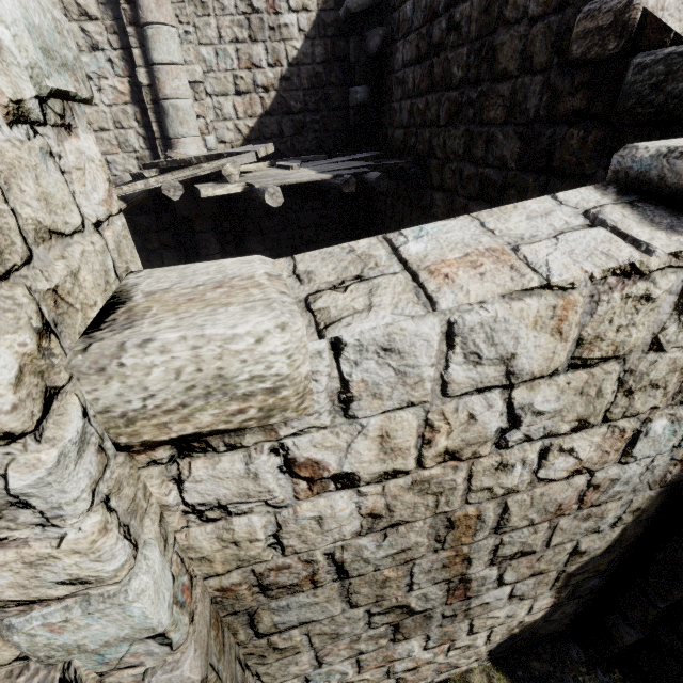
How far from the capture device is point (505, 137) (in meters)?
4.30

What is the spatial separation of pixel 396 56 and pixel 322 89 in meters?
2.48

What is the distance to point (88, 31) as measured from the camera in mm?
7164

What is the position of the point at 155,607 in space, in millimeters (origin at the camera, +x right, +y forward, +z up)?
(-679, 1245, -971)

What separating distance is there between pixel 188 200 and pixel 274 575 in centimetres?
872

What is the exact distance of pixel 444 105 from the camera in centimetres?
542

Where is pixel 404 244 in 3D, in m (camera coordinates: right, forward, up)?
(0.31, 1.65, 0.47)

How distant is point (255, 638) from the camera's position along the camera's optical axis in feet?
7.78

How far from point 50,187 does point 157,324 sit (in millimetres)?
560

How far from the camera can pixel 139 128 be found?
8148mm

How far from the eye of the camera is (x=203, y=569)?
182 centimetres

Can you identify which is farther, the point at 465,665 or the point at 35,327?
the point at 465,665

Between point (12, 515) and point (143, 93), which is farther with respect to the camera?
point (143, 93)

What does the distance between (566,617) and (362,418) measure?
4.44m

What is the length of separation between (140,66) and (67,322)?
30.7 ft

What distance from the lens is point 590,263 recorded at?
142 centimetres

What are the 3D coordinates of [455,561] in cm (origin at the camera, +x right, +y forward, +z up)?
(83, 248, -160)

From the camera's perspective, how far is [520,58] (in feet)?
12.8

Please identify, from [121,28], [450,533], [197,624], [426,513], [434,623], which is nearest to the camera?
[197,624]

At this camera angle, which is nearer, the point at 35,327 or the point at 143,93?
the point at 35,327

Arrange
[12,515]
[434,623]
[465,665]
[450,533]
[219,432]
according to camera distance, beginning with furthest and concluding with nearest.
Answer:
[465,665], [434,623], [450,533], [219,432], [12,515]

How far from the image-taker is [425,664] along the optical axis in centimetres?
358

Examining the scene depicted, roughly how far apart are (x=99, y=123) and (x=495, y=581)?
11111 millimetres
